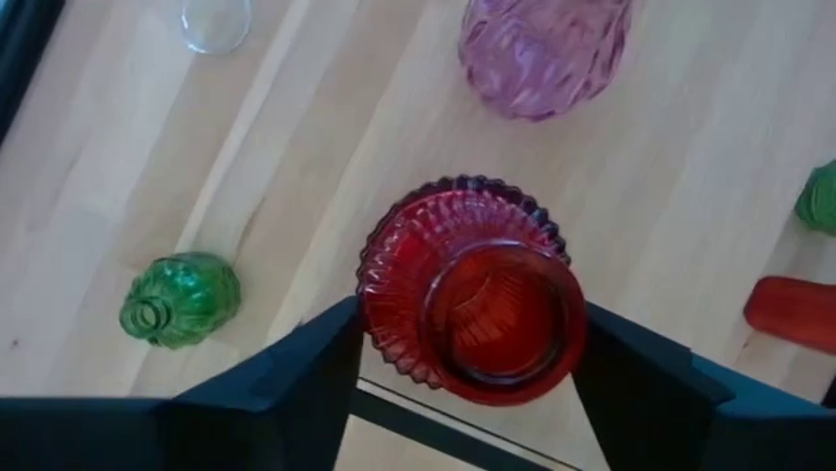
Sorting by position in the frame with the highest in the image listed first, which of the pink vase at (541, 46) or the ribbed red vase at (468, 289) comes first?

The pink vase

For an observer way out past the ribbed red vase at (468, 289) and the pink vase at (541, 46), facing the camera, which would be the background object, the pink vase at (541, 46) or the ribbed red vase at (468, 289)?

The ribbed red vase

